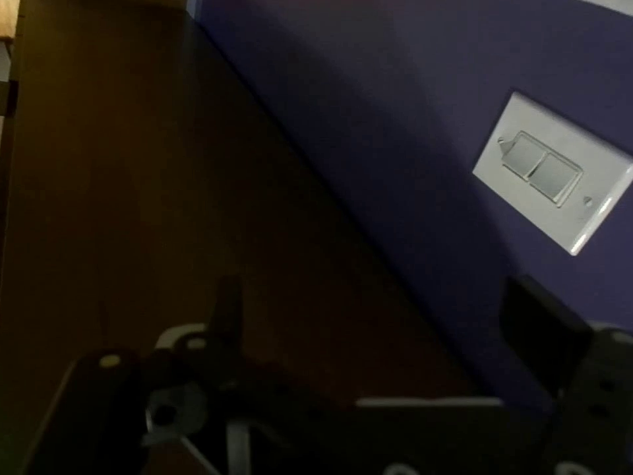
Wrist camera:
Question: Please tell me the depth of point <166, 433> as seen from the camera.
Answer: About 4.5 inches

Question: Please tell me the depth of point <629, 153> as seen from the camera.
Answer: About 13.5 inches

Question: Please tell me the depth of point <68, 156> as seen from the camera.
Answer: About 21.5 inches

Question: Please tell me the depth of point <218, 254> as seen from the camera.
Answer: About 19.3 inches

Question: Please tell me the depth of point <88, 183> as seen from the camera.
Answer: About 20.3 inches

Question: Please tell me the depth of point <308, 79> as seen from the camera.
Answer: About 28.6 inches

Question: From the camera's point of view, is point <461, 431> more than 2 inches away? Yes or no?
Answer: Yes

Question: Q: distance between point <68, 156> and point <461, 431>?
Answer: About 22.5 inches

